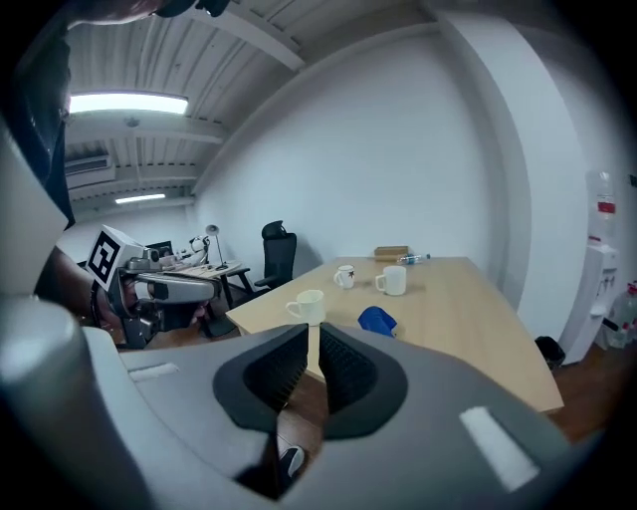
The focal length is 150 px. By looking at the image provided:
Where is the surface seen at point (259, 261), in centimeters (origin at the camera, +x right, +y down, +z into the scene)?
(-80.0, 14.7, 200.9)

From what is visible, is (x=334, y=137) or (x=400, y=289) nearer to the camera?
(x=400, y=289)

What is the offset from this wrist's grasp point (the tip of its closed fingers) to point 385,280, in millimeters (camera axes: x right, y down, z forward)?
(271, 60, 432)

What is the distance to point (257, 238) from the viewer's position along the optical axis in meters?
1.923

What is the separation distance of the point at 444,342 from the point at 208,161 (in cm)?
386.2

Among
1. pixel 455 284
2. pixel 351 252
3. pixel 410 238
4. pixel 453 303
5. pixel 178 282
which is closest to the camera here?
pixel 178 282

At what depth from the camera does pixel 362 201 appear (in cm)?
109.0

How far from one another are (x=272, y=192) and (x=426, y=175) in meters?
1.467

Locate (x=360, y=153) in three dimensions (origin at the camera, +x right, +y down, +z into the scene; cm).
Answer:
(33.3, -73.2, 99.4)

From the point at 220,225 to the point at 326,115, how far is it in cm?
257.4

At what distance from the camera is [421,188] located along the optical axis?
2.714 ft

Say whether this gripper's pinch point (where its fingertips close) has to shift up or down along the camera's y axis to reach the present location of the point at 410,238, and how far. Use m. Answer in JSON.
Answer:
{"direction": "up", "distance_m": 0.139}

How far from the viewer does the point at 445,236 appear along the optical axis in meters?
0.800

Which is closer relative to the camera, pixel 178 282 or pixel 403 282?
pixel 178 282

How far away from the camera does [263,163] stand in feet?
5.170

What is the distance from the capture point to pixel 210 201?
2.689 m

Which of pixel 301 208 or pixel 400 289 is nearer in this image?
pixel 400 289

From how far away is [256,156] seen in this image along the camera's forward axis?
161.7 centimetres

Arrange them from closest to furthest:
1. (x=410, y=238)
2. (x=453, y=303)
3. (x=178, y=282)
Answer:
1. (x=178, y=282)
2. (x=453, y=303)
3. (x=410, y=238)

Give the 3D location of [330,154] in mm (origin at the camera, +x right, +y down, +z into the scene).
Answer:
(119, -802, 1125)

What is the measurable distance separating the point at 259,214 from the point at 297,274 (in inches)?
35.10

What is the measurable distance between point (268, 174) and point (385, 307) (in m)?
1.725

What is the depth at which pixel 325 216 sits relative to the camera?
1.301 metres

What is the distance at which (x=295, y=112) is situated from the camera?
1173 millimetres

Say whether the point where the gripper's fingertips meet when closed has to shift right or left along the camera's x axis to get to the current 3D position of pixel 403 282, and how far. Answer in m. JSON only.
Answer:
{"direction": "right", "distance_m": 0.334}

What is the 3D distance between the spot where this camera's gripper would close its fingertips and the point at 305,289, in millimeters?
651

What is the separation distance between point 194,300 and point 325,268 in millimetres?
936
